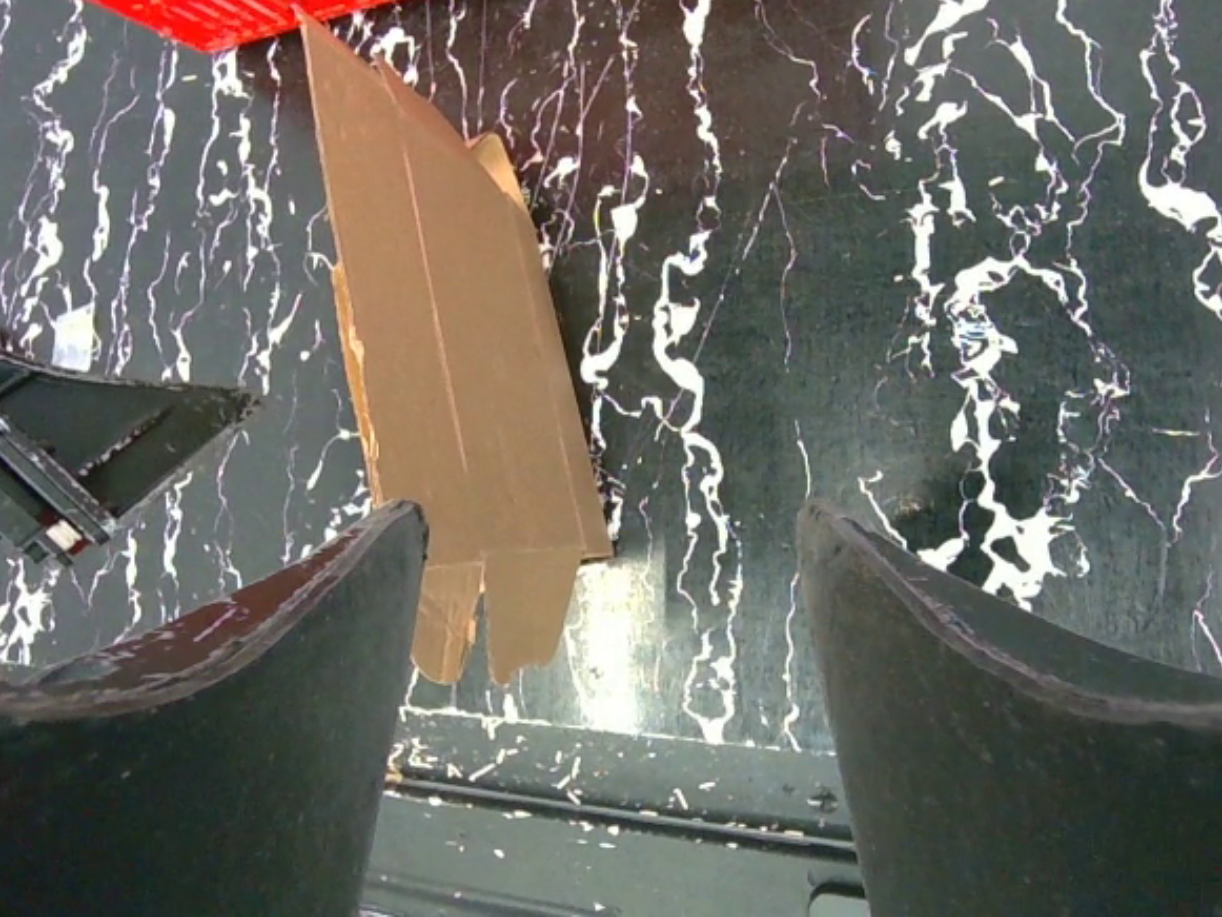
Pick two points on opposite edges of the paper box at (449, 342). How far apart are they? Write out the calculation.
Actual size ≈ 23.3 cm
Edges: (385, 68), (525, 666)
Apparent size = √((525 − 385)² + (666 − 68)²) = 614 px
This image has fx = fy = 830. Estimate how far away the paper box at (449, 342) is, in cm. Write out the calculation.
Depth = focal length × actual size ÷ apparent size = 830 × 23.3 ÷ 614 = 31.5 cm
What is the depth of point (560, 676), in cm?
40.8
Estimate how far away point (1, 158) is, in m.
0.611
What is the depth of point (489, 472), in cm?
29.4
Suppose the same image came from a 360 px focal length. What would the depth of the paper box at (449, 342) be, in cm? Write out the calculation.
Depth = focal length × actual size ÷ apparent size = 360 × 23.3 ÷ 614 = 13.7 cm
